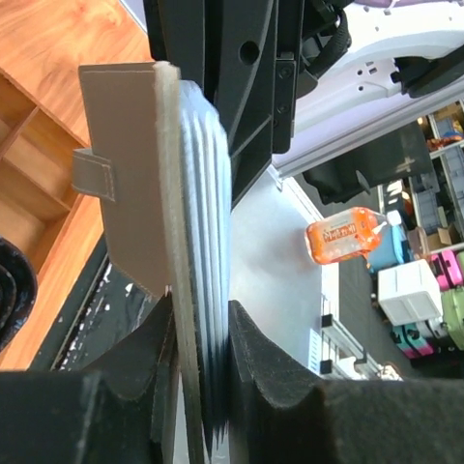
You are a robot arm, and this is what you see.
Query: 20 cm of clearance, enough for the orange bottle at column 342, row 236?
Result: yes
Query: How long is the orange bottle at column 342, row 236 in reality? Give it in centimeters. Reply in plain English.
Result: 17.0 cm or so.
Query: How far is the orange bottle at column 342, row 236 from where the picture was taken? Give it in centimeters. Reply in plain English.
Result: Depth: 90.9 cm.
